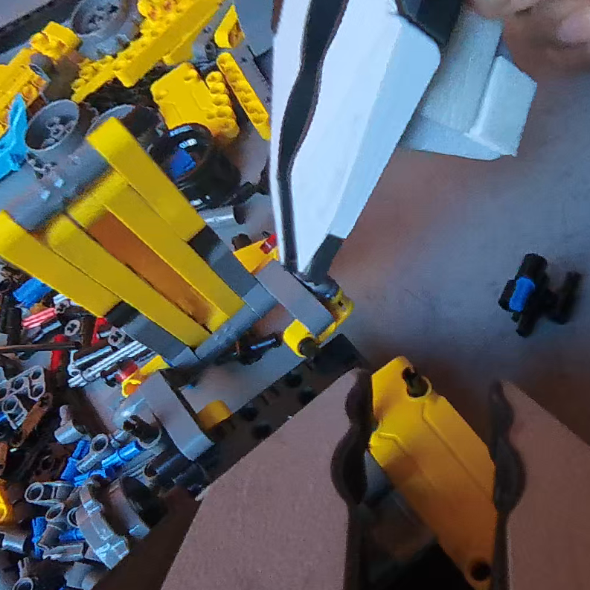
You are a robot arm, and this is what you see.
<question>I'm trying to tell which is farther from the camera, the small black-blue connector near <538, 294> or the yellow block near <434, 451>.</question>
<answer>the small black-blue connector</answer>
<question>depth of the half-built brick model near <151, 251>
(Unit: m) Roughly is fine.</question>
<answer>0.18 meters</answer>
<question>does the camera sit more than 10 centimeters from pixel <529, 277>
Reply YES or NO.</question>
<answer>YES</answer>
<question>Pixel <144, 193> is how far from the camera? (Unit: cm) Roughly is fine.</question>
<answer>17 centimeters</answer>
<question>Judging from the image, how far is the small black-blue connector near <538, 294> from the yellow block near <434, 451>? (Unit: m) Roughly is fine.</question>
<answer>0.07 meters</answer>
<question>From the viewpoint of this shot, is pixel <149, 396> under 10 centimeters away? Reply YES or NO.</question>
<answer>NO</answer>
